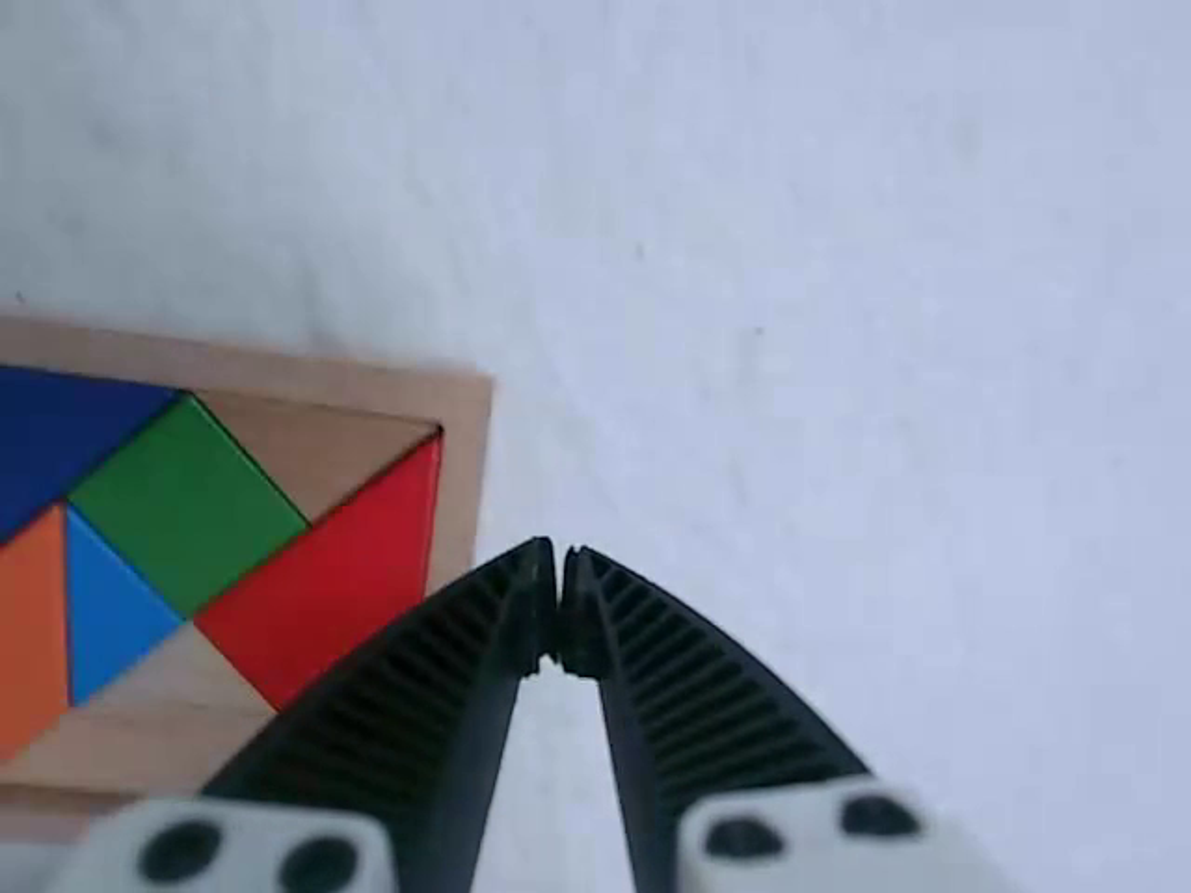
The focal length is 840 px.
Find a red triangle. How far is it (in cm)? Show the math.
Position in the image: (345, 577)
Endpoints: (233, 664), (434, 509)
Span in the image = √((434 − 233)² + (664 − 509)²) = 254 px
Physical span ≈ 6.1 cm
Distance from the camera = focal length × physical span / span in the image = 840 × 6.1 / 254 = 20.2 cm
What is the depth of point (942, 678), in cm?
20.5
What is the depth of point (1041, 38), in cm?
16.6
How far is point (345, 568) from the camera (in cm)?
19.0
